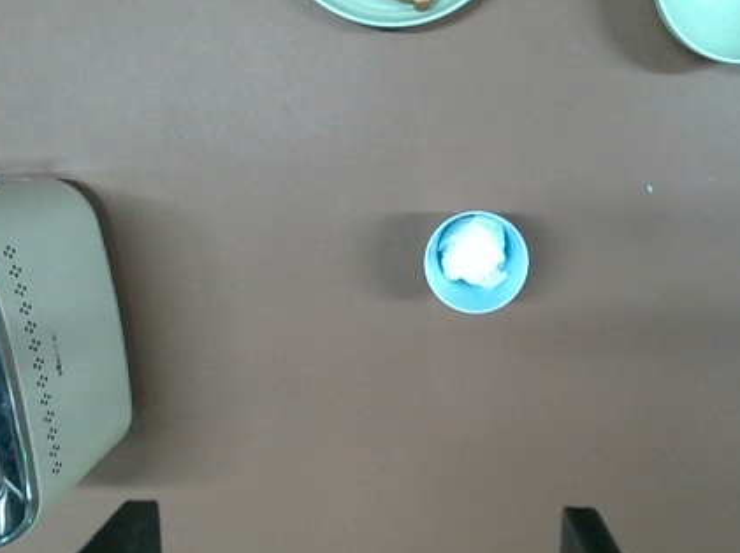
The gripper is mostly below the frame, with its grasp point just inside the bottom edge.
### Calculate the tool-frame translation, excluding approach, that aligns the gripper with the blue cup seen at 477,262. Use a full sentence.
In the gripper's own frame, pointing the fingers straight at the blue cup seen at 477,262 calls for a shift of 68 mm right and 48 mm up.

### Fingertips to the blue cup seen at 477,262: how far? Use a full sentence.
Measured at the fingertips, my distance to the blue cup seen at 477,262 is 400 mm.

